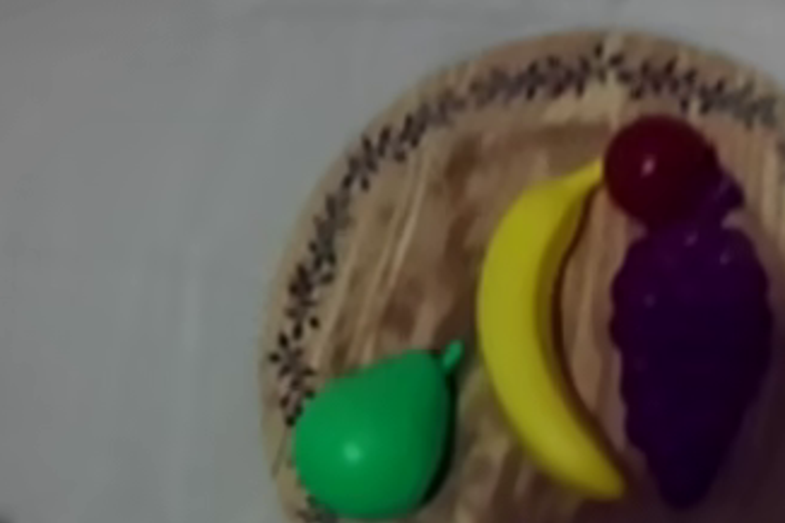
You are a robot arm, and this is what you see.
Input: Is it the pear or the board that's farther from the camera? Answer in a sentence.
Output: I'd go with the board.
Input: I'd like to know the width of the pear. Tell me briefly.
Output: 6.9 cm, roughly.
Input: What is the true 3D distance from the board located at (403,239) to the pear located at (376,437)? Answer in a sentence.
Output: The distance is about 11.4 cm.
